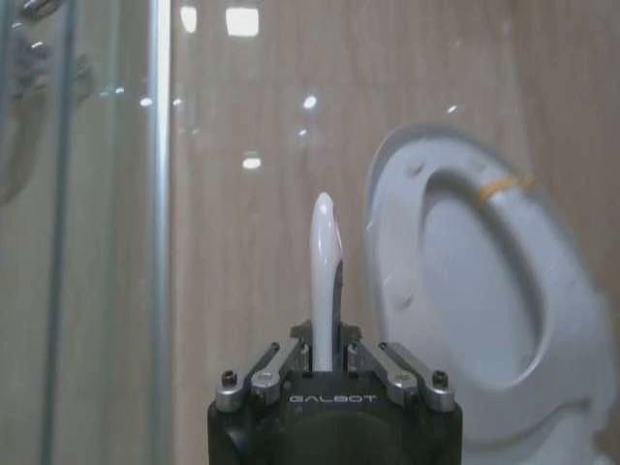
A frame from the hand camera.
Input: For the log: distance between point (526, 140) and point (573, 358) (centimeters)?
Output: 68.7 cm.
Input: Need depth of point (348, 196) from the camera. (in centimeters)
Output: 89.4 cm.
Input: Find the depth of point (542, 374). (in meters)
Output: 0.487 m.
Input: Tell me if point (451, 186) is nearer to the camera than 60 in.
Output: Yes.
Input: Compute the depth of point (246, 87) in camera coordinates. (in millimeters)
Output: 908 mm.
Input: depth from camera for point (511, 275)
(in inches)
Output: 23.4 in.
